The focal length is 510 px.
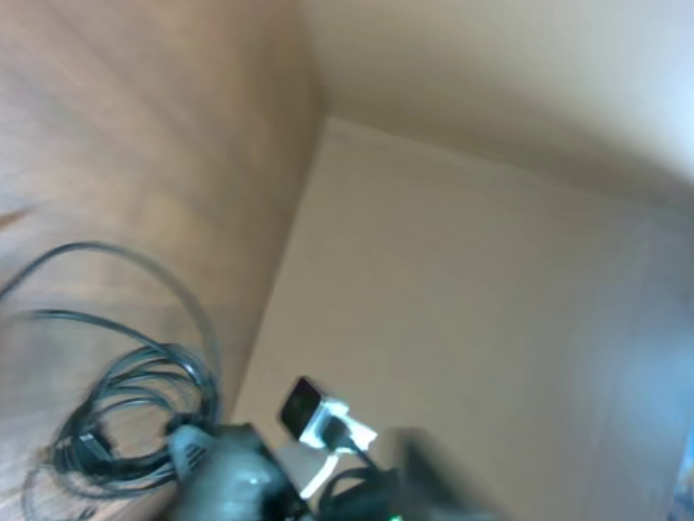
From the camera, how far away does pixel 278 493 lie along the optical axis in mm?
339

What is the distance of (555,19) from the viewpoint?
536 millimetres

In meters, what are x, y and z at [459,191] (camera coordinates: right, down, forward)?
(0.209, -0.130, 0.961)

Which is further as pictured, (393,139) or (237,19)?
(393,139)

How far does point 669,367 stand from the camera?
89.5 cm

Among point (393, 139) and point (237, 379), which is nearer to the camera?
point (237, 379)

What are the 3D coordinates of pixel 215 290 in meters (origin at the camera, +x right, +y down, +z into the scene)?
(-0.168, 0.039, 0.642)

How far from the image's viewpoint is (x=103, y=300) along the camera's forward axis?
0.387m

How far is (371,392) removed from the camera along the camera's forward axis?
0.936m

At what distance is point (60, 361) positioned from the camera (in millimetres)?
355

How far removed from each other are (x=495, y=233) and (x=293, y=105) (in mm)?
445

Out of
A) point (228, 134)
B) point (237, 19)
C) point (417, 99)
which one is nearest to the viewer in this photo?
point (237, 19)

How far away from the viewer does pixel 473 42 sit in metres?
0.623

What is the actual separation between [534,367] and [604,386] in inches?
4.83

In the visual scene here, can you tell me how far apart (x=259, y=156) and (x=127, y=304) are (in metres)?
0.294

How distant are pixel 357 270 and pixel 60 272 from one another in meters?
0.667

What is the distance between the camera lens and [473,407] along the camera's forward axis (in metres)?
0.916

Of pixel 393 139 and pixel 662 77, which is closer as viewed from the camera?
pixel 662 77

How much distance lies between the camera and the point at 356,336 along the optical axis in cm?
94.9

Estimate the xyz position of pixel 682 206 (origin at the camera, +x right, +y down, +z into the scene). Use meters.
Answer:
(0.593, -0.095, 0.915)

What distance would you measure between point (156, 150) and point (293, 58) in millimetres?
332

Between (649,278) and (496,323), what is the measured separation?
0.278 meters

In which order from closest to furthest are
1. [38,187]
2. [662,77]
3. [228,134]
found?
[38,187]
[228,134]
[662,77]
